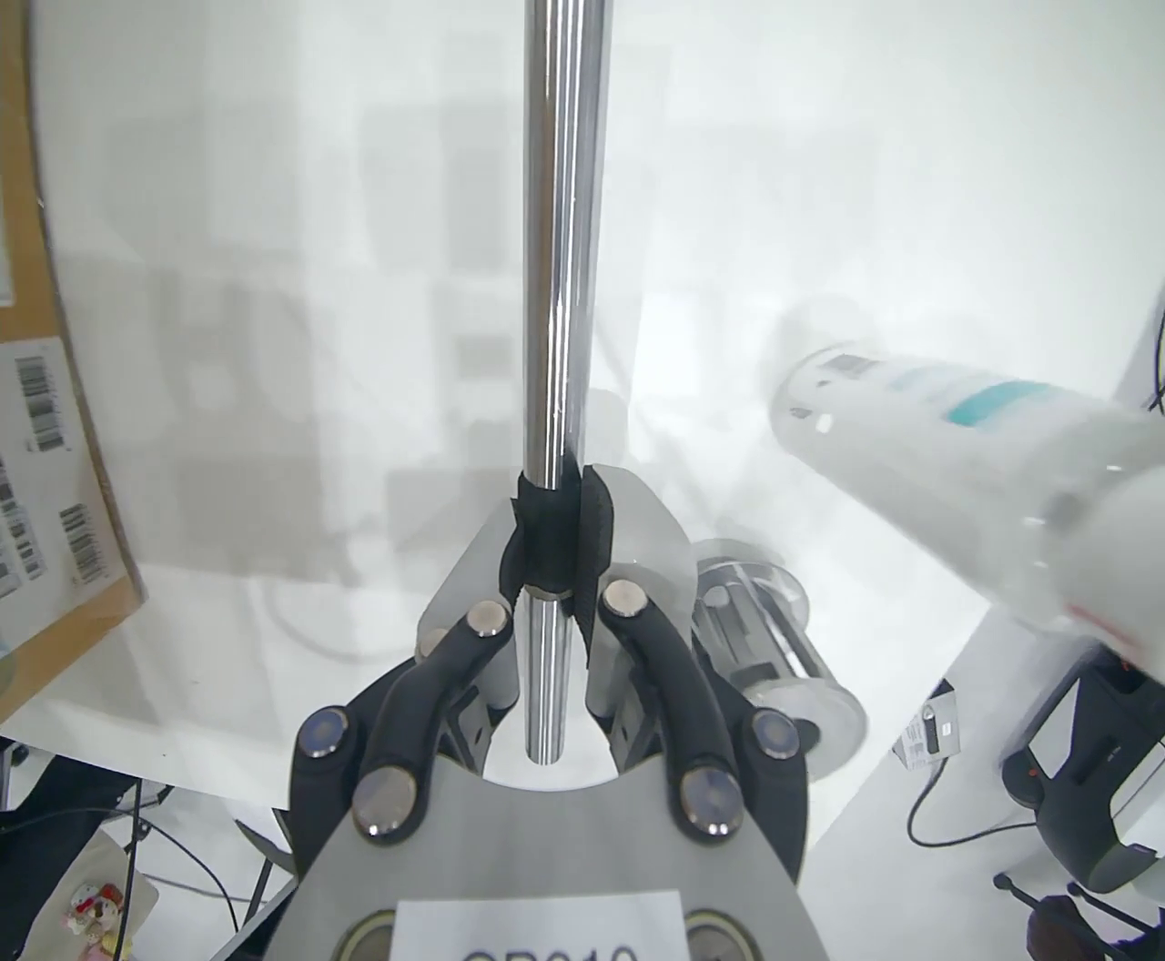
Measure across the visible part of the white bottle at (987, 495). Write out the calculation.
Physical span ≈ 3.8 cm
Edges: (955, 572), (1037, 383)
Span in pixels = sqrt((1037 - 955)^2 + (572 - 383)^2) = 206 px
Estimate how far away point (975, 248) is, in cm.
12.6
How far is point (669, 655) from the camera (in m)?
0.08
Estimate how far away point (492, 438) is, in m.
0.16
